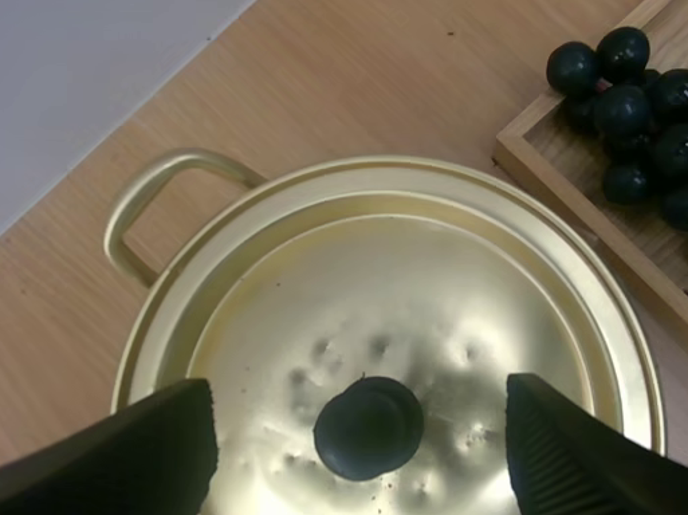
Operator: So how far away from us is the lid in this picture?
[a] 167 millimeters [b] 310 millimeters [c] 577 millimeters
Robot: a
Operator: How wide is the black knob, for grasping purposes?
[a] 20 millimeters [b] 12 millimeters [c] 32 millimeters [d] 8 millimeters
Robot: c
Operator: Calculate the distance from the lid @ (425, 303) to the black knob @ (369, 427).
[a] 77 millimeters [b] 126 millimeters [c] 47 millimeters
Robot: c
